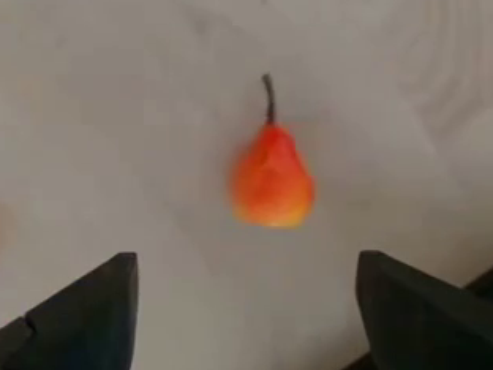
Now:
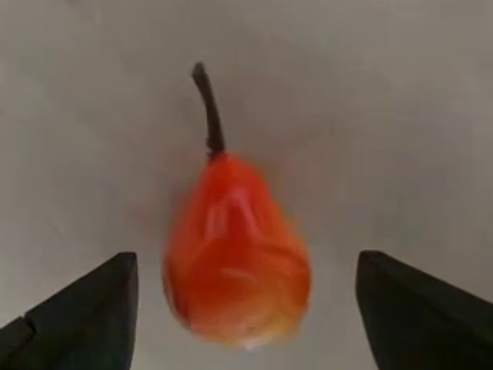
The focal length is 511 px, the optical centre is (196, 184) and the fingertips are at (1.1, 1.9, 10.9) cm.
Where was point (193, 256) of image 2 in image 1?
[252, 176]
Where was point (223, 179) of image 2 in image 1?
[274, 134]
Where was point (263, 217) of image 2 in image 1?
[293, 153]
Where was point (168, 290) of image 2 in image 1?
[232, 191]
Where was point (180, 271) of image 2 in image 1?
[244, 178]
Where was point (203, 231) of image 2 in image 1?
[262, 160]
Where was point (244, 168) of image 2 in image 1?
[284, 130]
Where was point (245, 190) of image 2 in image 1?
[285, 141]
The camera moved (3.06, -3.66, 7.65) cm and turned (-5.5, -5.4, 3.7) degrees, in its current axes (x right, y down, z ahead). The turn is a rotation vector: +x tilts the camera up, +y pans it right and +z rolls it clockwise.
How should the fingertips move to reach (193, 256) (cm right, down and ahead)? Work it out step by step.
Match in image 1: (252, 176)
Lens distortion: small
Corrected for the turn = (252, 176) rotated by (5.5, 5.4, -3.7) degrees = (300, 121)
Parallax in y = 121 - 256 = -135 px
Pixels from centre = 121 - 184 = -63 px
Depth = (focal length * move down - pixels from centre * move ahead) / parallax = (511 * (-3.66) - (-63) * 7.65) / (-135) = (-1870.26 - (-481.95)) / (-135) = -1388.31 / (-135) = 10.3 cm
Right of the camera = (x - centre x) * depth / focal length = (193 - 196) * 10.3 / 511 = -0.1 cm
Down from the camera = (y - centre y) * depth / focal length = (256 - 184) * 10.3 / 511 = 1.5 cm
Offset = (right, down, depth) - fingertips = (-0.1, 1.5, 10.3) - (1.1, 1.9, 10.9) = (-1.2, -0.4, -0.6) cm
Between the fingers? yes
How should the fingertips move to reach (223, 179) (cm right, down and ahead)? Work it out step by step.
Match in image 1: (274, 134)
Lens distortion: small
Corrected for the turn = (274, 134) rotated by (5.5, 5.4, -3.7) degrees = (321, 76)
Parallax in y = 76 - 179 = -103 px
Pixels from centre = 76 - 184 = -108 px
Depth = (focal length * move down - pixels from centre * move ahead) / parallax = (511 * (-3.66) - (-108) * 7.65) / (-103) = (-1870.26 - (-826.2)) / (-103) = -1044.06 / (-103) = 10.1 cm
Right of the camera = (x - centre x) * depth / focal length = (223 - 196) * 10.1 / 511 = 0.5 cm
Down from the camera = (y - centre y) * depth / focal length = (179 - 184) * 10.1 / 511 = -0.1 cm
Offset = (right, down, depth) - fingertips = (0.5, -0.1, 10.1) - (1.1, 1.9, 10.9) = (-0.6, -2.0, -0.8) cm
Between the fingers? no
